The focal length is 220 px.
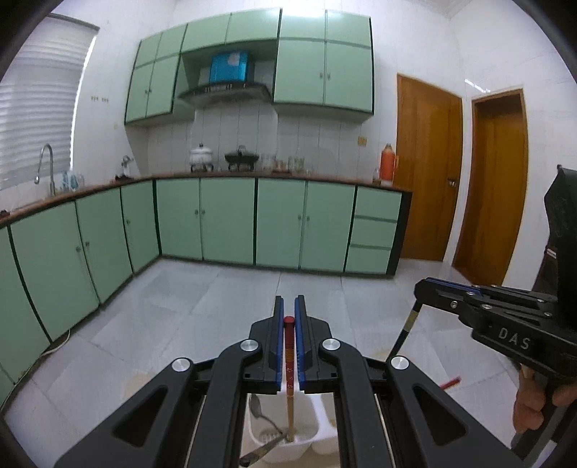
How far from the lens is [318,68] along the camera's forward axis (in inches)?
50.80

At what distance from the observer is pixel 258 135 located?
6.297 feet

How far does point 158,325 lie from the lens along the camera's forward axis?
41.71 inches

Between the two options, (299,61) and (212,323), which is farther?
(299,61)

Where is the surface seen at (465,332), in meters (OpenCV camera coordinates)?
(1.208, 0.601, 1.063)

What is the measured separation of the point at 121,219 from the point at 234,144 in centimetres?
126.2

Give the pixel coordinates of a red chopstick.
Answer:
(289, 346)

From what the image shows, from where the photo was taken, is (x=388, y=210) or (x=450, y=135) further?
(x=450, y=135)

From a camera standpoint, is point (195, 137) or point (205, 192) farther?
point (195, 137)

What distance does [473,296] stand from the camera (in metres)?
0.10

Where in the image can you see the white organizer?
(288, 448)

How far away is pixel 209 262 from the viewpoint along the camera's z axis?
1.88 m

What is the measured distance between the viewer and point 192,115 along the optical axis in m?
1.83

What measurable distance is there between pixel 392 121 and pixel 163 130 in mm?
2413

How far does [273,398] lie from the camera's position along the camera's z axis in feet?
0.67

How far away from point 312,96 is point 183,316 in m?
1.76

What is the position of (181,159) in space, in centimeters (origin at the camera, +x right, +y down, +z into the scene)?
(-113.9, -91.2, 203.8)

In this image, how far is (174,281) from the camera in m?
1.53

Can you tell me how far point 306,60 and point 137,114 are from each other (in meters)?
1.62
